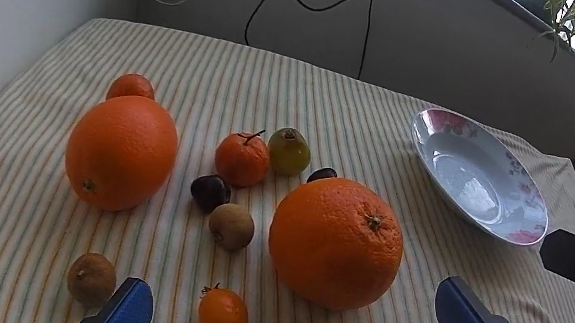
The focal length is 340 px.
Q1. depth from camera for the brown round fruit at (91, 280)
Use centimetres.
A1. 13.5

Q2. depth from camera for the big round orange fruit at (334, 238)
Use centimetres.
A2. 15.7

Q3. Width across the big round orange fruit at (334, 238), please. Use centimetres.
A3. 7.0

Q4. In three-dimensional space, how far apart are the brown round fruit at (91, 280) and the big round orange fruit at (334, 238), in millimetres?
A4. 118

